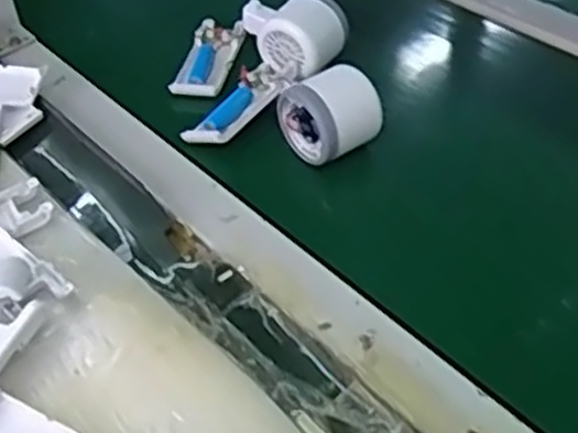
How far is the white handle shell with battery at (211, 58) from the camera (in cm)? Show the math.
Edge pixels: (239, 24), (171, 94)
True span ~ 8.2 cm
Apparent span = sqrt((239 - 171)**2 + (94 - 24)**2) = 98 px
Focal length ~ 840 px
Distance from the camera = focal length * true span / apparent span = 840 * 8.2 / 98 = 70.3 cm
